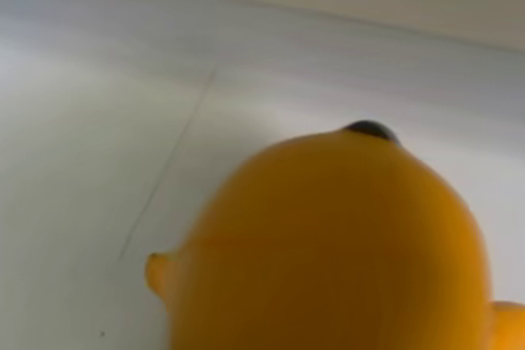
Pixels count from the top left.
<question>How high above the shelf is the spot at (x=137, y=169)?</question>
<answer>0.0 inches</answer>
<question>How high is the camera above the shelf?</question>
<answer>7.1 inches</answer>
